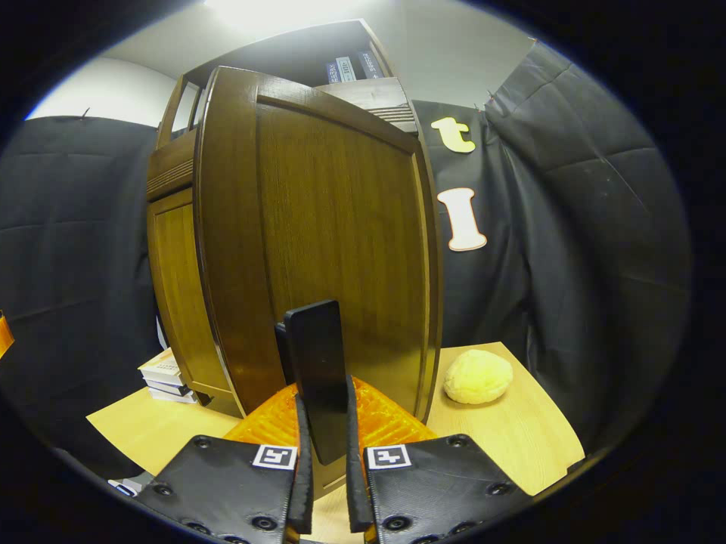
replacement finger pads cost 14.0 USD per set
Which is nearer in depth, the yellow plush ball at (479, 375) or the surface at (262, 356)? Closer: the surface at (262, 356)
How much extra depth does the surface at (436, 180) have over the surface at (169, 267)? That's about 57.5 centimeters.
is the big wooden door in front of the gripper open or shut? It's open, swung out toward the camera.
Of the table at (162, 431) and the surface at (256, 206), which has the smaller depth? The surface at (256, 206), by the look of it.
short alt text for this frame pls Robot gripper facing a brown wooden cabinet
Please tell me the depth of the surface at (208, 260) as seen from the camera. Maybe 10.8 centimeters.
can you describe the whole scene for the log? A gripper with orange fingers and printed markers is in front of a tall brown wooden cabinet, with a dark rectangular object between its jaws. Black sheeting covers the walls on both sides, with a couple of light cutout shapes on the right. There's a fuzzy yellow item on a light wood surface to the right and a stack of books or papers on the left.
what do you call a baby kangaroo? A joey
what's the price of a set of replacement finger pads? 14.0 USD
